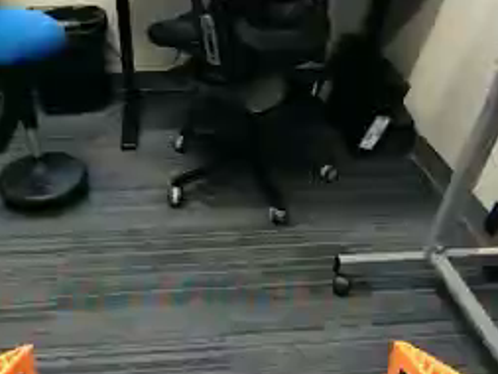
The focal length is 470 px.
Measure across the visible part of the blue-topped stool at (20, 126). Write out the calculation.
Actual size ≈ 61.0 cm
Opposite edges: (2, 10), (34, 210)
Size in pixels = sqrt((34 - 2)^2 + (210 - 10)^2) = 203 px
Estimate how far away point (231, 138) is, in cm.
195.4
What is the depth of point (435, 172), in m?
1.774
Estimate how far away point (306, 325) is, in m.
1.284
